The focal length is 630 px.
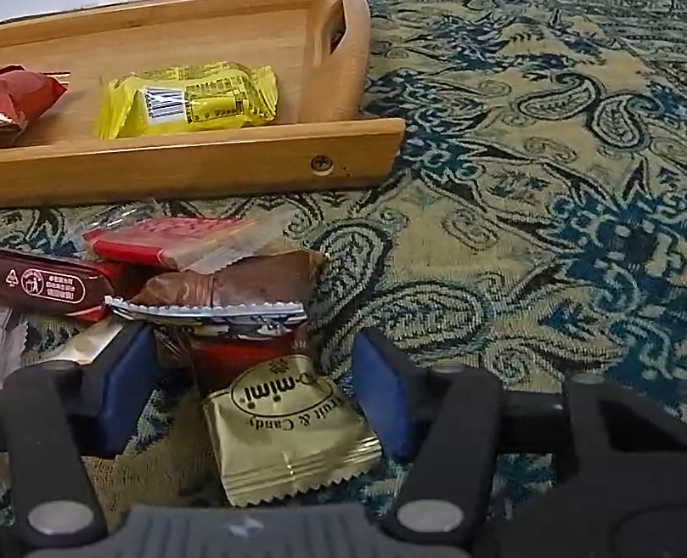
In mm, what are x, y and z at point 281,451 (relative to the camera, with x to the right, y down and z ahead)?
(-14, 42, 151)

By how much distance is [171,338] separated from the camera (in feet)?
0.521

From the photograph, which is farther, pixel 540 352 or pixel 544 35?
pixel 544 35

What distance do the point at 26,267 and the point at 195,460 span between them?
0.268 ft

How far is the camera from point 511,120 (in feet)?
0.946

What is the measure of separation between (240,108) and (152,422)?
147 millimetres

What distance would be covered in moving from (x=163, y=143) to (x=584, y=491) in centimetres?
20.6

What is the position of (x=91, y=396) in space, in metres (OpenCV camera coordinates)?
(-0.039, 0.020, 0.094)

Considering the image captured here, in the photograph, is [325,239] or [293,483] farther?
[325,239]

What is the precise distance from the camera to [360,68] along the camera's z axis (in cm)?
26.1

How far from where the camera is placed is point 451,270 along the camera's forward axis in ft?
0.684

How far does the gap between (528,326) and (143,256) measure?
0.117m

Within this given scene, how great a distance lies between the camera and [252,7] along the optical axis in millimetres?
429

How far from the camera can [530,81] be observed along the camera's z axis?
32.4 centimetres

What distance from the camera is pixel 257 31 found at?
1.309 feet

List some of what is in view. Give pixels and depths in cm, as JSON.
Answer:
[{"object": "gold candy packet", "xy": [288, 428], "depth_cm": 15.5}]

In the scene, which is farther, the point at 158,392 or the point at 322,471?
the point at 158,392

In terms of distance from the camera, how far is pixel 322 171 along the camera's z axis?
239 mm
